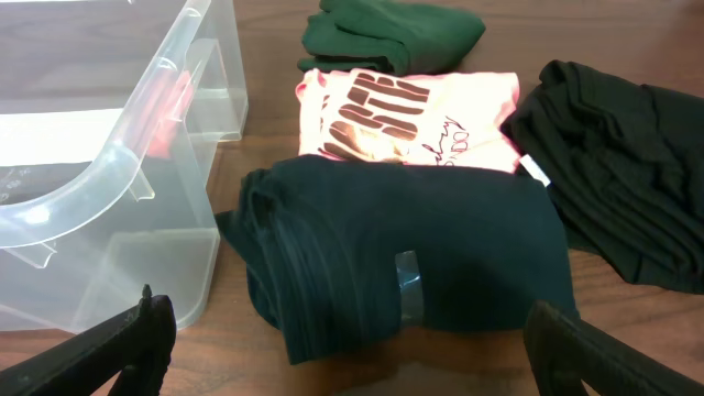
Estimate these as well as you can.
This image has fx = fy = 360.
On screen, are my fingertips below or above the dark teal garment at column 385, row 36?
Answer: below
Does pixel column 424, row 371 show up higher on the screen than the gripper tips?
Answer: no
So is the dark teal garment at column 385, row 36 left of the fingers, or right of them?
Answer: right
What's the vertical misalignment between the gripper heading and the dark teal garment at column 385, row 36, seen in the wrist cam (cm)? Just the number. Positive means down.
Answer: -6.9
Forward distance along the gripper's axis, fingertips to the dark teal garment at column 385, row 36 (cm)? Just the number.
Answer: 26.7
